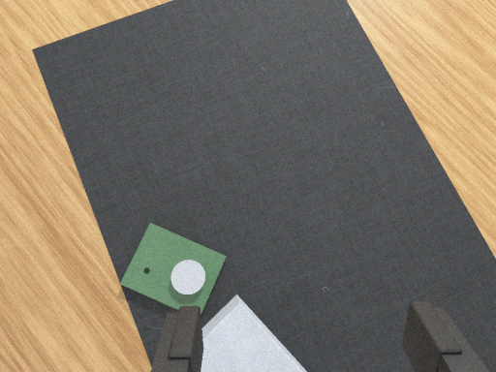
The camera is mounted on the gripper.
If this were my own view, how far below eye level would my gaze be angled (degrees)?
77
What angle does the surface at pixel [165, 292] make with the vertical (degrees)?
90
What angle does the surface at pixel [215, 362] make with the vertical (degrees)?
90
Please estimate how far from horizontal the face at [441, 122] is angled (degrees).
0
